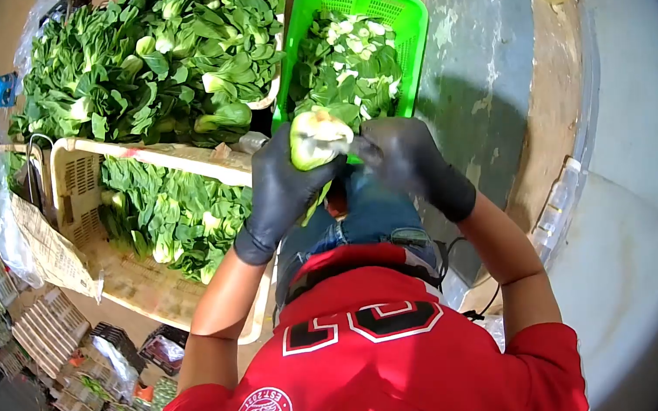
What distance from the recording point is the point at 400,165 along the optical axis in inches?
10.54

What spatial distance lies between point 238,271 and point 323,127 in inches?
7.18

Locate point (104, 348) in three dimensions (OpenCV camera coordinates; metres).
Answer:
(-2.035, 1.352, 1.541)

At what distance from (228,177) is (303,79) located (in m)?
0.65

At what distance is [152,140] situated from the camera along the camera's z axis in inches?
22.97

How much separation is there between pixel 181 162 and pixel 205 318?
0.988 feet

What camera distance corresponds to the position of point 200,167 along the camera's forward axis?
1.470 feet

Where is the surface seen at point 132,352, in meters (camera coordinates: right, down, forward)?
(-1.825, 1.425, 1.750)

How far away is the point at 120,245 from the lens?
28.71 inches

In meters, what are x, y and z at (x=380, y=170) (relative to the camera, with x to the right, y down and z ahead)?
(0.055, -0.037, 0.279)

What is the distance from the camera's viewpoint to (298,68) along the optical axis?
90.7cm

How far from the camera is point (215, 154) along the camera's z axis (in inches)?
18.74

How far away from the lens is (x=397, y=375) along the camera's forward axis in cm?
17.0

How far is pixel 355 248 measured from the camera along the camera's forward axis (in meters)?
0.39

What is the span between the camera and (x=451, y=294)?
614 mm
